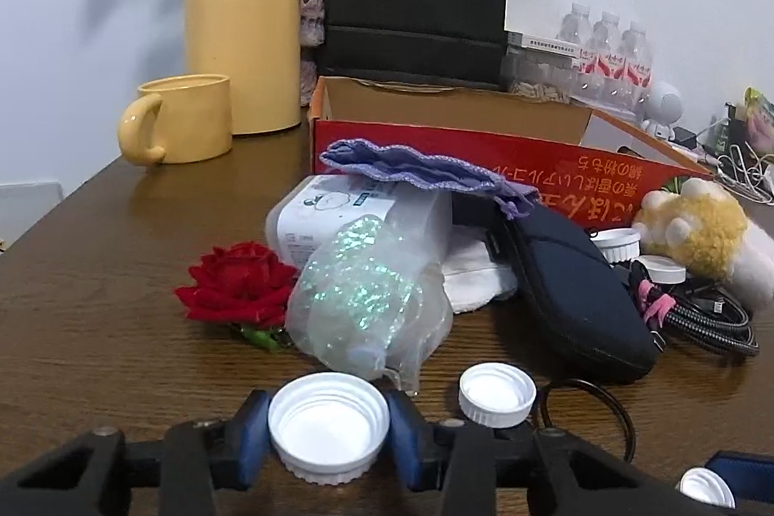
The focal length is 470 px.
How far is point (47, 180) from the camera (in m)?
0.839
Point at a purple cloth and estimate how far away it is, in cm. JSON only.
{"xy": [389, 164], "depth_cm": 21.3}
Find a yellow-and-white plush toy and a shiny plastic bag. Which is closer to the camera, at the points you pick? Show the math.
Yellow-and-white plush toy: pixel (698, 226), depth ≈ 21.4 cm
Shiny plastic bag: pixel (367, 308), depth ≈ 16.1 cm
Comparison: 16.1 < 21.4
Closer to the camera: shiny plastic bag
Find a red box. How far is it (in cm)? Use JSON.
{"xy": [590, 164], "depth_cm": 27.8}
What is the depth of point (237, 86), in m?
0.471
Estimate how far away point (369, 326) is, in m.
0.160
